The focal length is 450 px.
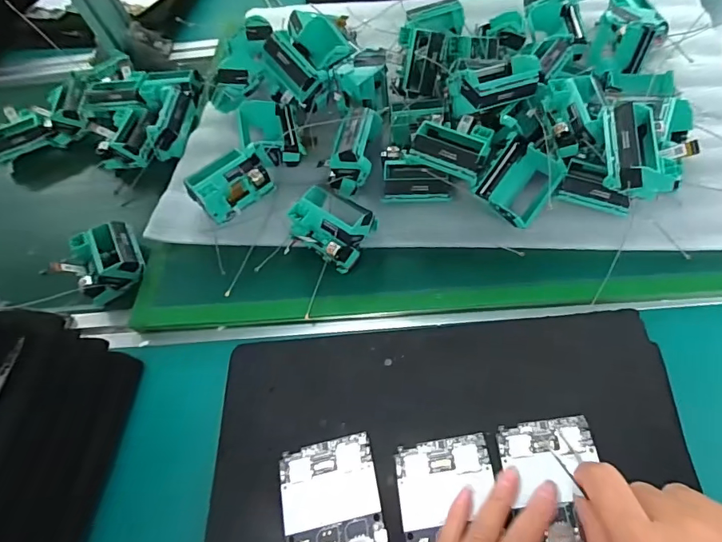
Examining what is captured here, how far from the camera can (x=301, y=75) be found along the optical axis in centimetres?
46.2

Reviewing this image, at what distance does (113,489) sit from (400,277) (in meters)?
0.286

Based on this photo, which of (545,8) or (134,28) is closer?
(545,8)

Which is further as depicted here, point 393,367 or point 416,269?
point 416,269

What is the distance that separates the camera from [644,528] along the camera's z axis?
204 millimetres

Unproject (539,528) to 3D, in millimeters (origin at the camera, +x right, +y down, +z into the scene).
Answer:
(108, 156, 260)

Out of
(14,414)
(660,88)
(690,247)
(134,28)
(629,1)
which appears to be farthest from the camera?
(134,28)

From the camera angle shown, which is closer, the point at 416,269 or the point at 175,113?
the point at 416,269

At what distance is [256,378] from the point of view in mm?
373

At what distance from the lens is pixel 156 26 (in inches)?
26.74

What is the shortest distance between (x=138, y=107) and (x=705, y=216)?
0.635 meters

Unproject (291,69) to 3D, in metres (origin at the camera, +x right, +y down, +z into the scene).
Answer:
(-0.068, -0.204, 0.463)

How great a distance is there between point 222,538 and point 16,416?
15.4 cm

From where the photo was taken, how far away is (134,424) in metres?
0.392

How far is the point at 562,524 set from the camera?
0.926ft

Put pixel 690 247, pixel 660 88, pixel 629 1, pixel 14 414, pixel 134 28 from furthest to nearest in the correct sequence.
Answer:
pixel 134 28, pixel 629 1, pixel 660 88, pixel 690 247, pixel 14 414

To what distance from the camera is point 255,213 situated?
468 mm

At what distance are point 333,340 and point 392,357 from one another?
52 millimetres

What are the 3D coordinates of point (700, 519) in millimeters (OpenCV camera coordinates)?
(166, 122, 202)

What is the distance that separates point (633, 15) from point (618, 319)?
31.9 cm

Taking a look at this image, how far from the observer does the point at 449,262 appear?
1.409ft

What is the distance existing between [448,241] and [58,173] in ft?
1.620

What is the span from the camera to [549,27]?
0.531 meters
